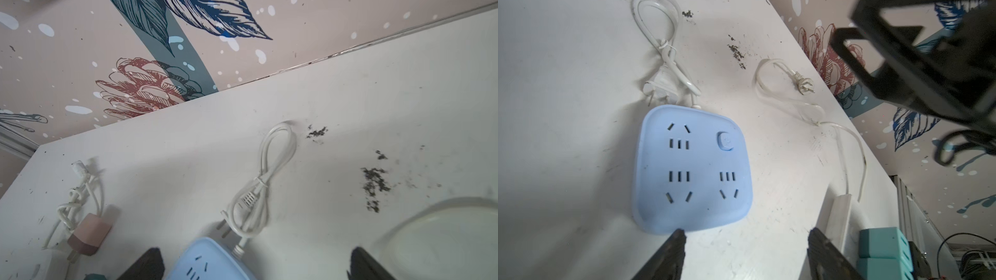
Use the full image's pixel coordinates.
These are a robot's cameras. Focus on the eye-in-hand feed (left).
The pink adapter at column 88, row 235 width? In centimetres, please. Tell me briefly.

The true width of the pink adapter at column 88, row 235 is 5 centimeters.

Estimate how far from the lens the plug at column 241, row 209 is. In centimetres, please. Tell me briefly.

The plug at column 241, row 209 has a depth from the camera of 27 centimeters.

